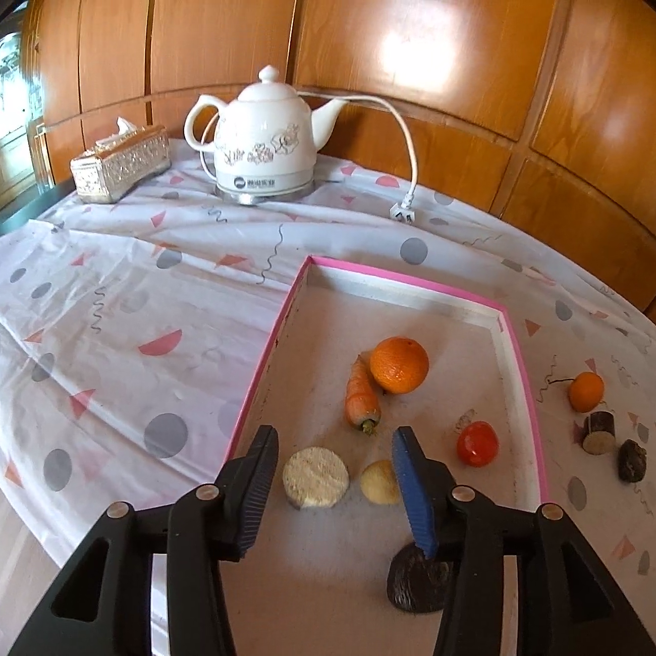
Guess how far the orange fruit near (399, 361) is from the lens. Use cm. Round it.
19
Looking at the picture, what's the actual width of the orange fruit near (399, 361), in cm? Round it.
4
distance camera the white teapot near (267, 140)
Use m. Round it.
0.31
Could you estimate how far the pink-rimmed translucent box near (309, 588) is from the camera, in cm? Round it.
13
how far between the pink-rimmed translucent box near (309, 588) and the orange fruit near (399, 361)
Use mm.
146
